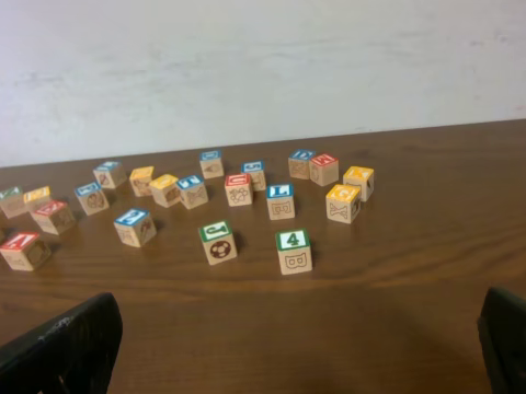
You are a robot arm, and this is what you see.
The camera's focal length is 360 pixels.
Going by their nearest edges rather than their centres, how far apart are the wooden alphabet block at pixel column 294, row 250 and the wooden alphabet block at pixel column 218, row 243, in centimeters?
Around 5 cm
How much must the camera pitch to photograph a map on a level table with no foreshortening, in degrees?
Around 59°
